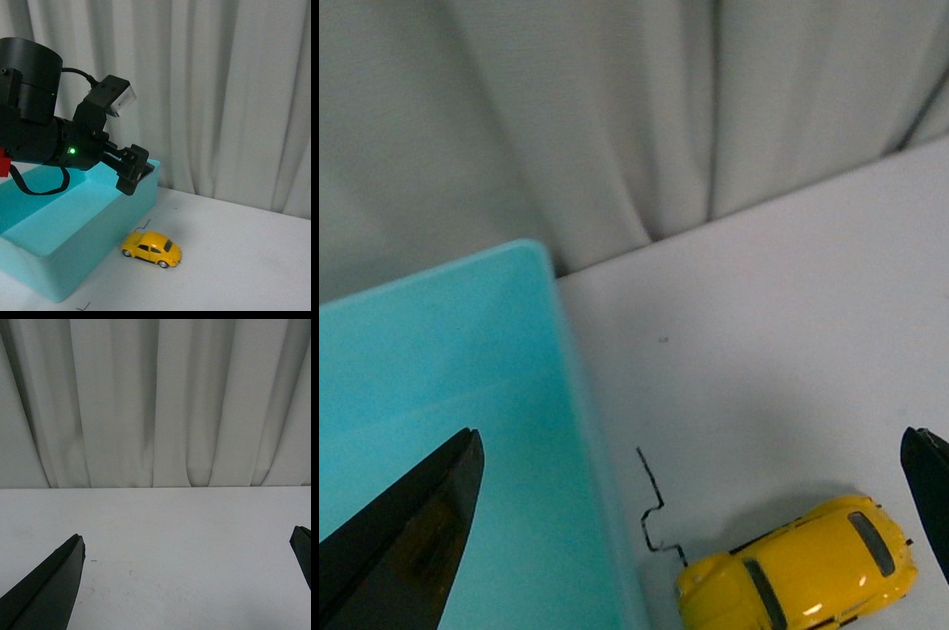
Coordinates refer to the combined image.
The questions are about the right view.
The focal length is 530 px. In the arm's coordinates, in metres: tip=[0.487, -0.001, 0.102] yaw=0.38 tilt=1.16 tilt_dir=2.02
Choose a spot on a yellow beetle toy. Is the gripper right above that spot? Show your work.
Yellow beetle toy: at (798, 583)
Going straight down, the gripper lands at: (710, 580)
Gap right in the image ≈ 0.035 m
Gap up in the image ≈ -0.003 m
Image right, in the arm's axes = (cos(yaw), sin(yaw)) = (cos(0.38), sin(0.38)) = (0.929, 0.371)
Image up, in the arm's axes = (-sin(yaw), cos(yaw)) = (-0.371, 0.929)
Move = gap right * image right + gap up * image up = 0.035 * (0.929, 0.371) + (-0.003) * (-0.371, 0.929) = (0.034, 0.010) m
New position = tip + move = (0.487, -0.001) + (0.034, 0.010) = (0.521, 0.009) m
Length of the move = sqrt(0.034^2 + 0.010^2) = 0.035 m
Lined up (within 0.02 m)? 0.035 >= 0.02, so no
